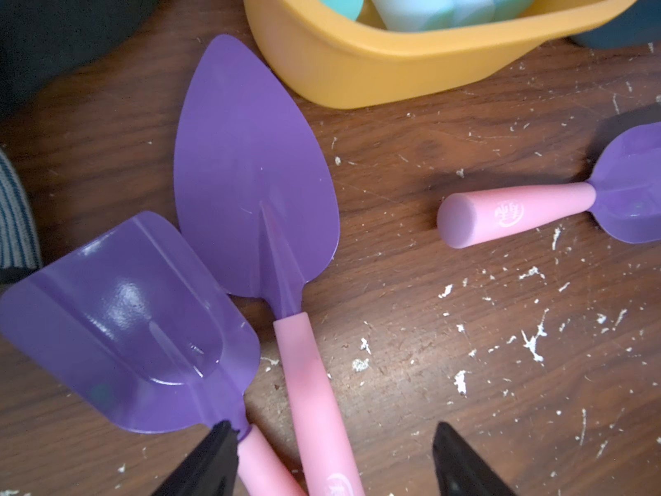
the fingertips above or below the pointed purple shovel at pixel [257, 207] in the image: Below
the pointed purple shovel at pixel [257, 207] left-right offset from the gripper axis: Left: 34 mm
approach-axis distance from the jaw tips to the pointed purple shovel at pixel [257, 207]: 65 mm
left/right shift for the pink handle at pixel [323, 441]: Left: 3 mm
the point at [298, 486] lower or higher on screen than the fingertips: Lower
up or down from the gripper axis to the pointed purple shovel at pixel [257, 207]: Up
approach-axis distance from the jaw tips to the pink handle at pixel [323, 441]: 15 mm
